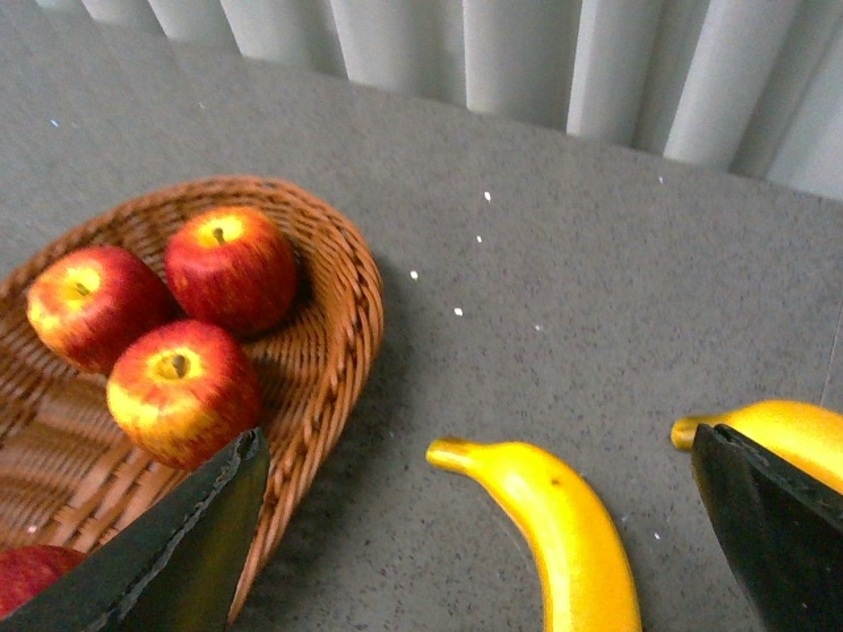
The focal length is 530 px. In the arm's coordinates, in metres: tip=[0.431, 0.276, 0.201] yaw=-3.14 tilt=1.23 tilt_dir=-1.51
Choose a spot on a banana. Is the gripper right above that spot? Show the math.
Banana: pixel (563, 520)
Going straight down, the gripper lands at: (494, 625)
Error right in the picture: about 0.033 m
Error up in the picture: about 0.032 m
Picture right, in the arm's axes = (cos(yaw), sin(yaw)) = (cos(-3.14), sin(-3.14)) = (-1.000, -0.002)
Picture up, in the arm's axes = (-sin(yaw), cos(yaw)) = (0.002, -1.000)
Move = error right * picture right + error up * picture up = 0.033 * (-1.000, -0.002) + 0.032 * (0.002, -1.000) = (-0.033, -0.032) m
Goal = tip + move = (0.431, 0.276) + (-0.033, -0.032) = (0.398, 0.244) m
Distance to move = sqrt((-0.033)^2 + (-0.032)^2) = 0.046 m
Lined up (within 0.02 m)? 0.046 >= 0.02, so no
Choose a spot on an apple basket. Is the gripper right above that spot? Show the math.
Apple basket: pixel (74, 479)
Going straight down, the gripper lands at: (494, 625)
Error right in the picture: about -0.225 m
Error up in the picture: about 0.068 m
Picture right, in the arm's axes = (cos(yaw), sin(yaw)) = (cos(-3.14), sin(-3.14)) = (-1.000, -0.002)
Picture up, in the arm's axes = (-sin(yaw), cos(yaw)) = (0.002, -1.000)
Move = error right * picture right + error up * picture up = -0.225 * (-1.000, -0.002) + 0.068 * (0.002, -1.000) = (0.225, -0.068) m
Goal = tip + move = (0.431, 0.276) + (0.225, -0.068) = (0.656, 0.208) m
Distance to move = sqrt(0.225^2 + (-0.068)^2) = 0.235 m
Lined up (within 0.02 m)? 0.235 >= 0.02, so no
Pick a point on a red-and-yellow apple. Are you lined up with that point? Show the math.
Red-and-yellow apple: pixel (182, 391)
Going straight down, the gripper lands at: (494, 625)
Error right in the picture: about -0.139 m
Error up in the picture: about 0.085 m
Picture right, in the arm's axes = (cos(yaw), sin(yaw)) = (cos(-3.14), sin(-3.14)) = (-1.000, -0.002)
Picture up, in the arm's axes = (-sin(yaw), cos(yaw)) = (0.002, -1.000)
Move = error right * picture right + error up * picture up = -0.139 * (-1.000, -0.002) + 0.085 * (0.002, -1.000) = (0.139, -0.085) m
Goal = tip + move = (0.431, 0.276) + (0.139, -0.085) = (0.570, 0.191) m
Distance to move = sqrt(0.139^2 + (-0.085)^2) = 0.163 m
Lined up (within 0.02 m)? 0.163 >= 0.02, so no
